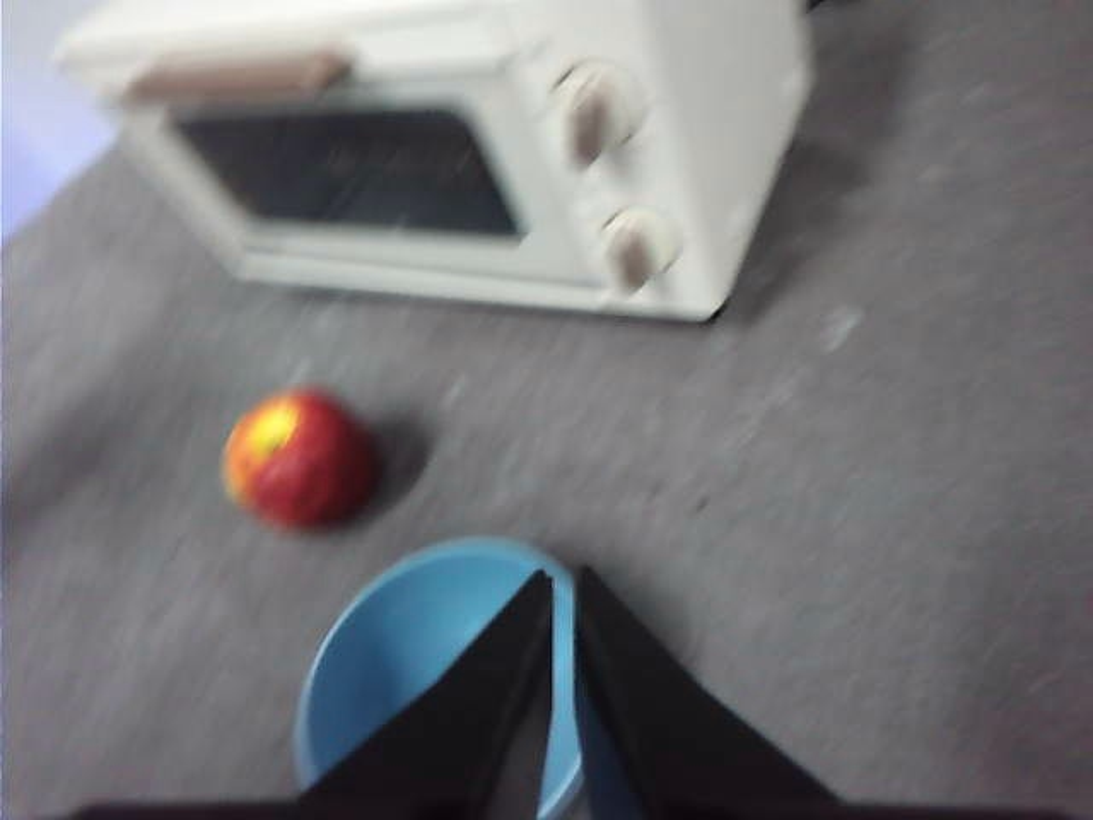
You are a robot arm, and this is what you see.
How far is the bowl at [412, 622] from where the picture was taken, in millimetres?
337mm

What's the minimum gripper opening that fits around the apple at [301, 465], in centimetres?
7.4cm

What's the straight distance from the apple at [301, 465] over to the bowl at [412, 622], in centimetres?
9.9cm

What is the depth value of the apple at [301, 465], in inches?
14.9in

